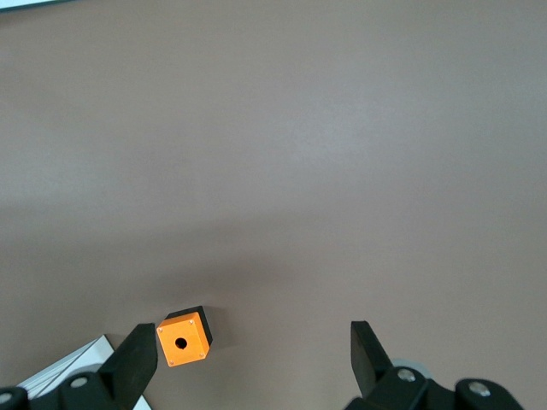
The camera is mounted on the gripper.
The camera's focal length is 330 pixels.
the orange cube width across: 0.091 m
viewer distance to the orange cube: 0.594 m
